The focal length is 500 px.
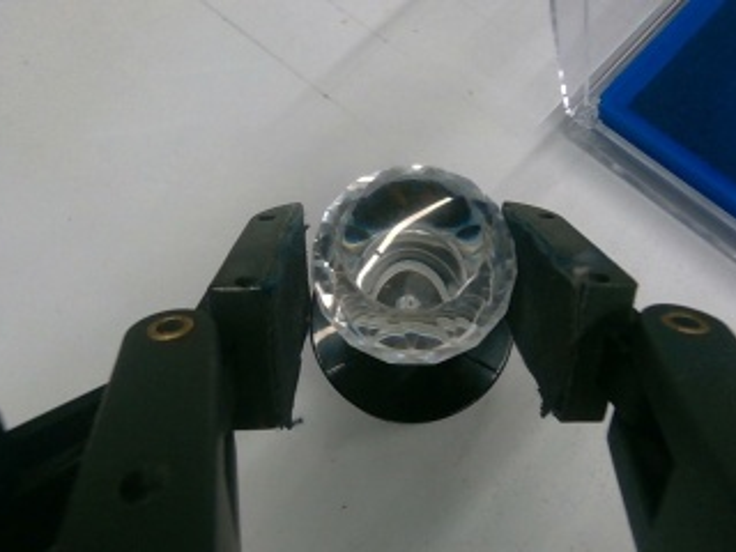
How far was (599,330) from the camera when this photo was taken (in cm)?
7.9

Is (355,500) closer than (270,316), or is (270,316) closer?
(270,316)

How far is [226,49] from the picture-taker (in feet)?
0.592

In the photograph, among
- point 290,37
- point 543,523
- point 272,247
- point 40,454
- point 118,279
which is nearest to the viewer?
point 40,454

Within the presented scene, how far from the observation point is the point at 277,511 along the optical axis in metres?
0.138

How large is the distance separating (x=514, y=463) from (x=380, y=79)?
0.427 ft

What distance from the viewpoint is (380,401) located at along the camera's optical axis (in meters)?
0.116

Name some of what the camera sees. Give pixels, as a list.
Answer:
- stamp (412, 270)

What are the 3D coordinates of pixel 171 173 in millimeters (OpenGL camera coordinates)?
(-66, 34, -169)

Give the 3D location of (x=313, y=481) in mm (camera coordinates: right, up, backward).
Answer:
(-15, -57, -139)

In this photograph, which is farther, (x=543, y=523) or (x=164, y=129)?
(x=164, y=129)

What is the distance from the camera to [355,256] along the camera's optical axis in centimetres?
8.9

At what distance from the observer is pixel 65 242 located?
16.5 centimetres

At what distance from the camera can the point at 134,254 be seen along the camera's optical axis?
162 millimetres

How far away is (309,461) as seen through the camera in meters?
0.141

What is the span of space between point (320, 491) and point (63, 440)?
0.280 ft

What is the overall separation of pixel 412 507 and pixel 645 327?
88mm

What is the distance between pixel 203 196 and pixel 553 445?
132 millimetres
